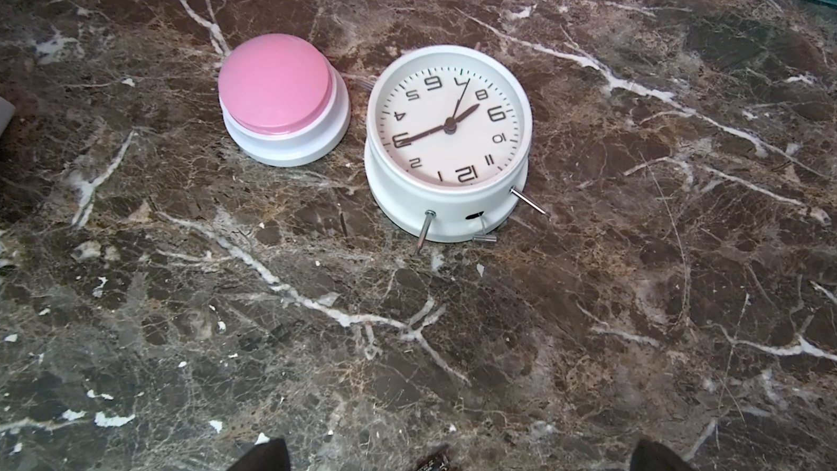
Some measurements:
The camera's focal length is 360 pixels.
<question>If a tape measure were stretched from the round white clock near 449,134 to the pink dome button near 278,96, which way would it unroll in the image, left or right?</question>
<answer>Left</answer>
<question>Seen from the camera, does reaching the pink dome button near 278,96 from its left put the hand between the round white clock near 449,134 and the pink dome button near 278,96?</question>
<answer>No</answer>
